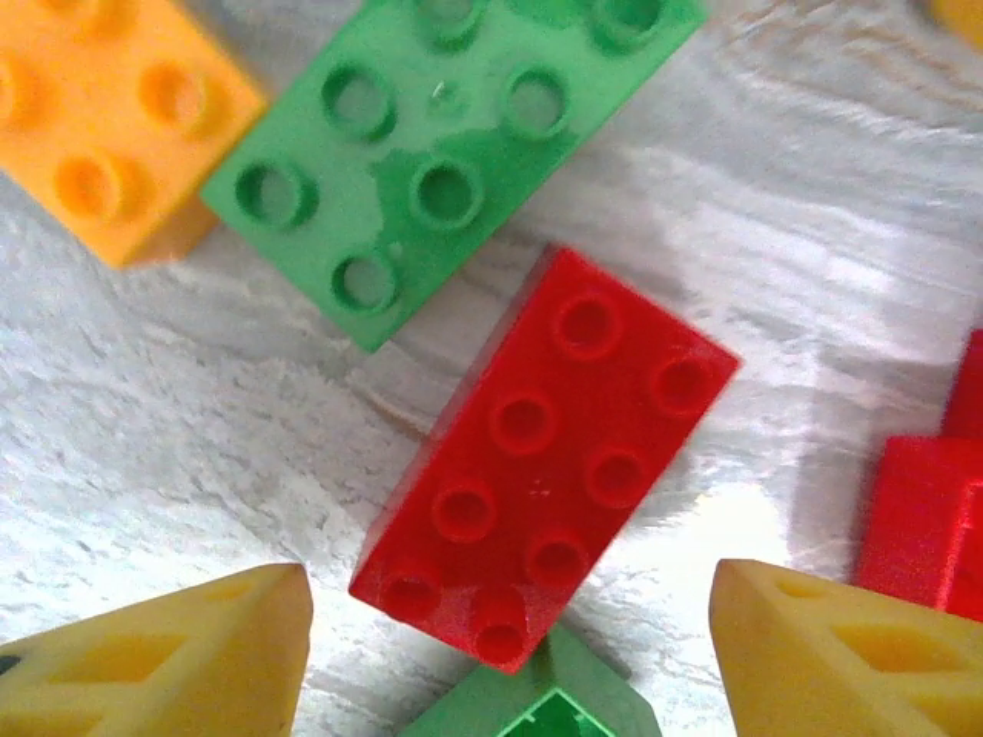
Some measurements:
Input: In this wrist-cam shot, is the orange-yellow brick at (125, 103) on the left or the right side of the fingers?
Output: Going by the photo, left.
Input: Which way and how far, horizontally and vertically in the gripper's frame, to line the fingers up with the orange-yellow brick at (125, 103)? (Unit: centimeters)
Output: Go 4.9 centimeters to the left and 7.0 centimeters up.
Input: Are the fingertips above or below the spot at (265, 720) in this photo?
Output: In the photo, the fingertips are above the spot at (265, 720).
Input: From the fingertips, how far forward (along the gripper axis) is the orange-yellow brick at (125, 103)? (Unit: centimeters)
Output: 1.3 centimeters or so.
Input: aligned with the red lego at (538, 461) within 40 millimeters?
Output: Yes.
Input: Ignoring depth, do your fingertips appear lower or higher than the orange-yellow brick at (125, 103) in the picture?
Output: The fingertips are lower in the picture.
